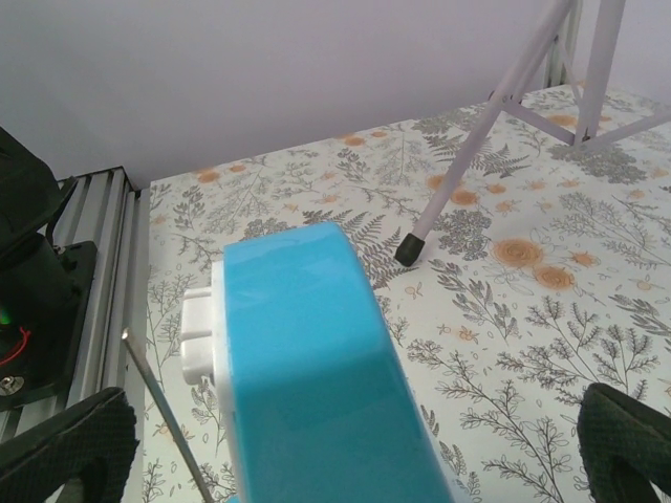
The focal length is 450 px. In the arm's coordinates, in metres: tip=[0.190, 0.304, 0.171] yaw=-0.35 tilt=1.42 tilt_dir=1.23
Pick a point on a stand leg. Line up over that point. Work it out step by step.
Stand leg: at (408, 252)
Where the gripper would land: (359, 415)
Offset right in the image: about 0.029 m
Offset up in the image: about 0.261 m
Image right, in the arm's axes = (cos(yaw), sin(yaw)) = (cos(-0.35), sin(-0.35)) = (0.939, -0.343)
Image up, in the arm's axes = (-sin(yaw), cos(yaw)) = (0.343, 0.939)
Move = offset right * image right + offset up * image up = 0.029 * (0.939, -0.343) + 0.261 * (0.343, 0.939) = (0.117, 0.235) m
New position = tip + move = (0.190, 0.304) + (0.117, 0.235) = (0.307, 0.539) m
Distance to move = sqrt(0.117^2 + 0.235^2) = 0.263 m
Already lined up (within 0.02 m)? 0.263 >= 0.02, so no
